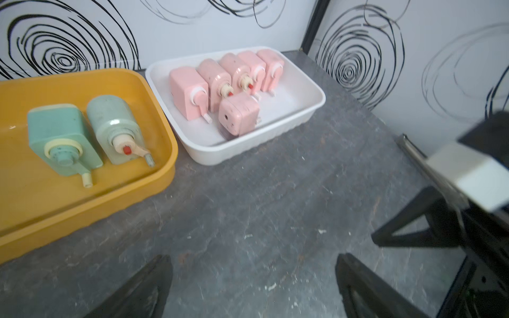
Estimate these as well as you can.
fingertip line-up move for the mint green pencil sharpener located at (61, 138) (centimeters): left by 24.6, then up by 0.9
the yellow tray located at (48, 206) left/right of gripper: left
sensor-to-white storage box located at (289, 109) distance (centimeters): 48.1
side offset from the fingertips to the white storage box located at (289, 109) (centimeters): right by 9.8
